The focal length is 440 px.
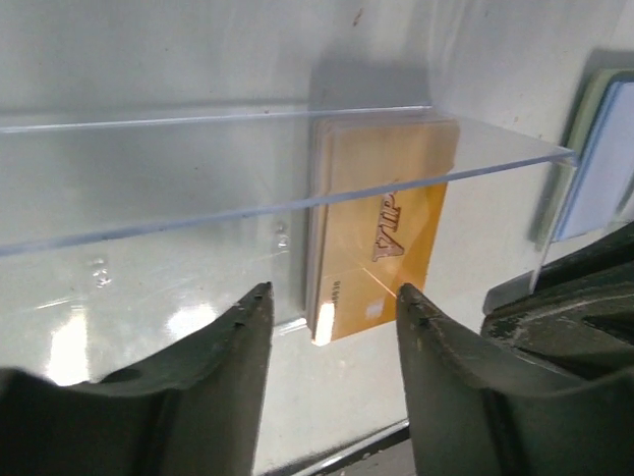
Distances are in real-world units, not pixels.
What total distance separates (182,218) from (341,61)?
0.072 metres

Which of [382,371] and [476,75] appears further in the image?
[382,371]

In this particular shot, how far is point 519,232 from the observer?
0.247 m

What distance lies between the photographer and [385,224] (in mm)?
163

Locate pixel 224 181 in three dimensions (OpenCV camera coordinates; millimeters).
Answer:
(-30, -18, 142)

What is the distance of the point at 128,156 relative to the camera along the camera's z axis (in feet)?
0.410

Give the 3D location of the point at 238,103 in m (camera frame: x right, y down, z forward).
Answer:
(-0.023, -0.041, 0.133)

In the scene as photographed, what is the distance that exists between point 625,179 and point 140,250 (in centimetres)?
27.9

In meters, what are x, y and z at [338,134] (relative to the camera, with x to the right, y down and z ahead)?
(0.007, -0.034, 0.143)

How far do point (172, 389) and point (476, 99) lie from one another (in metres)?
0.165

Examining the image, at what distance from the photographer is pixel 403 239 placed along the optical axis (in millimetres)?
172

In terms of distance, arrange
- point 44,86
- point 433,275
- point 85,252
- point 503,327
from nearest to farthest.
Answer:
1. point 44,86
2. point 85,252
3. point 503,327
4. point 433,275

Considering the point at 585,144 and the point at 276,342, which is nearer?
the point at 276,342

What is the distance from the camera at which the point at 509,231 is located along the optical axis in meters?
0.241

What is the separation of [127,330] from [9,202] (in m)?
0.055

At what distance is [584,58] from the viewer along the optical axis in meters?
0.204

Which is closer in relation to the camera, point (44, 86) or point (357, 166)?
point (44, 86)

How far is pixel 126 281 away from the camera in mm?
141

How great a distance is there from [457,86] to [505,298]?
0.280 ft

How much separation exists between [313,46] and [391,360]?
0.169 metres

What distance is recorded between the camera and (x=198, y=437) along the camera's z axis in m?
0.084

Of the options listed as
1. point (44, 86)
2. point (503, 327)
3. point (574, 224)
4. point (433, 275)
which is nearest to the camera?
point (44, 86)

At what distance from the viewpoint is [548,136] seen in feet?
0.716
